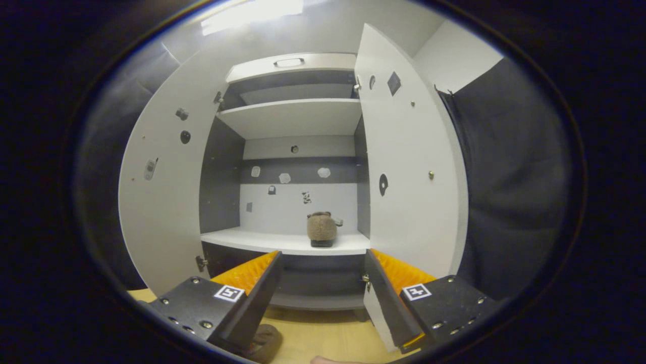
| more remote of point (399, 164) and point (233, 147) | point (233, 147) |
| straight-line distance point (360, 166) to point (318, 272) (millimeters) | 472 |
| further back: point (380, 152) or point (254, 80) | point (254, 80) |
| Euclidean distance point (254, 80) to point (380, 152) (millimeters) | 557 |
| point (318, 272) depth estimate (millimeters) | 528 |
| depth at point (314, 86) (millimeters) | 528 |
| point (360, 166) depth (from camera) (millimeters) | 560 |
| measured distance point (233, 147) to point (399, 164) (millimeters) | 618 |
